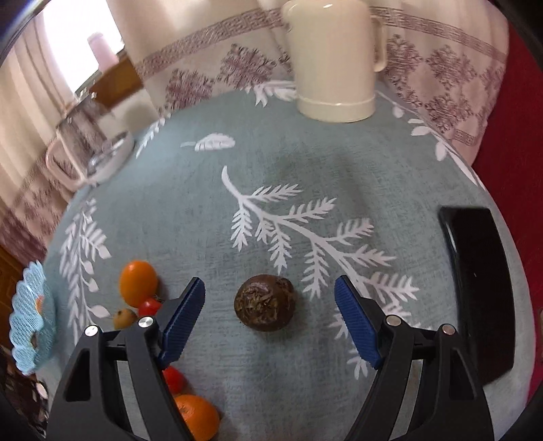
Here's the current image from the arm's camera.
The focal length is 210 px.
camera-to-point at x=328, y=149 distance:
22.0 cm.
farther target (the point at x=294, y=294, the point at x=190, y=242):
The point at x=190, y=242.
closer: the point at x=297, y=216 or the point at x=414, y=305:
The point at x=414, y=305.
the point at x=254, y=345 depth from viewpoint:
13.0 cm.
